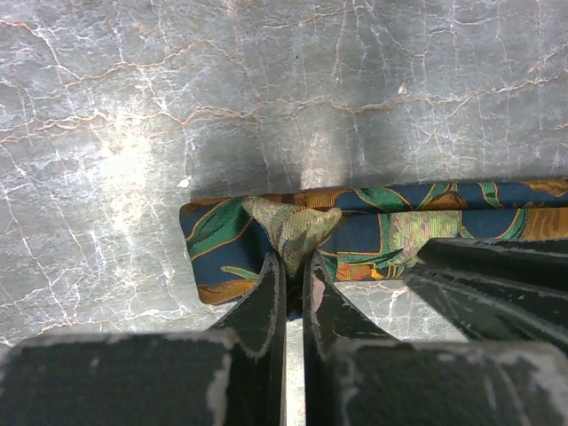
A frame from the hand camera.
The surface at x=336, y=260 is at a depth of 18.1 centimeters.
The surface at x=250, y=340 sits 7.2 centimeters from the camera.
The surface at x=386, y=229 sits 18.0 centimeters from the camera.
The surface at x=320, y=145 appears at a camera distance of 17.3 centimeters.
